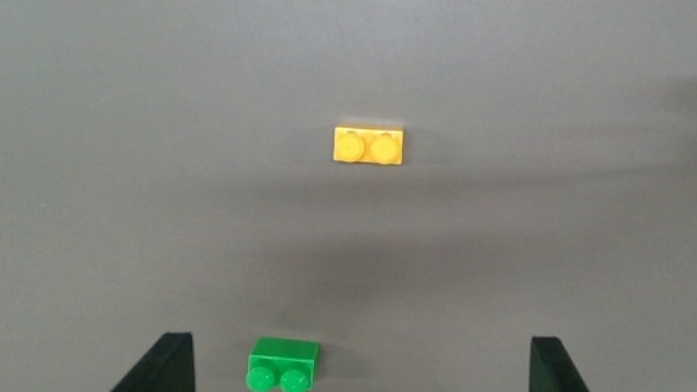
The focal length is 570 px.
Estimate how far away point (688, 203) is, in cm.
57.0
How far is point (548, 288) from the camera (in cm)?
58.0
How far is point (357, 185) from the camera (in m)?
0.564
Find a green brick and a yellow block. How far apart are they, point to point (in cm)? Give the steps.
Green brick: pixel (281, 361), depth ≈ 54.9 cm
Yellow block: pixel (377, 147), depth ≈ 51.8 cm
Gap in the image plane ≈ 22.9 cm
Depth gap = 54.9 − 51.8 = 3.1 cm
Distance = √(gap in the image plane² + depth gap²) = √(22.9² + 3.1²) = 23.1 cm
